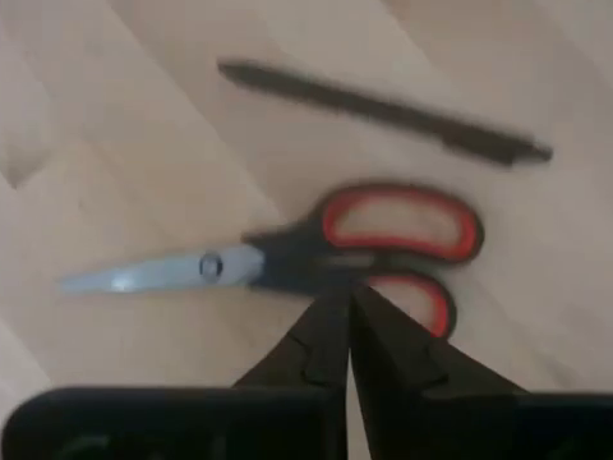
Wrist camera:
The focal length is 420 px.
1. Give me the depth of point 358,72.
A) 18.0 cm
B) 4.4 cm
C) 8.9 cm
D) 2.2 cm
A
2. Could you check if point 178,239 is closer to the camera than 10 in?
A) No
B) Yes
B
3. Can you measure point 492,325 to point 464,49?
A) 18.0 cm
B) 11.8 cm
B
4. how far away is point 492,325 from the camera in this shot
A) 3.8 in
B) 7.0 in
B
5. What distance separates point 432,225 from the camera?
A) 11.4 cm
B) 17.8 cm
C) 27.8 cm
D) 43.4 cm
B
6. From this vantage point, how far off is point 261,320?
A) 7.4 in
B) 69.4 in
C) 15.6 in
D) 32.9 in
A
